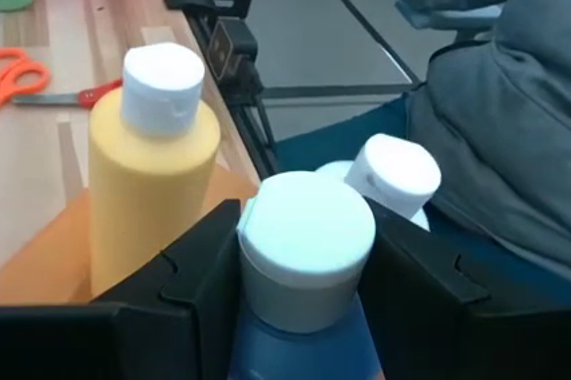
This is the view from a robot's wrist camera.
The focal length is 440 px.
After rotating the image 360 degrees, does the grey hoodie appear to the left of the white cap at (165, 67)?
no
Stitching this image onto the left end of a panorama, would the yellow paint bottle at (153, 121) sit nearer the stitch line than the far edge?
no
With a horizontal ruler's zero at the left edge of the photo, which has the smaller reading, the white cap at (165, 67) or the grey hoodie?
the white cap
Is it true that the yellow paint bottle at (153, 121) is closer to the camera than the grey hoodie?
yes
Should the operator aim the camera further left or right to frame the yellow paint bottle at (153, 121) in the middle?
left
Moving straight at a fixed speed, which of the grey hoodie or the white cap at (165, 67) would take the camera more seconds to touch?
the grey hoodie
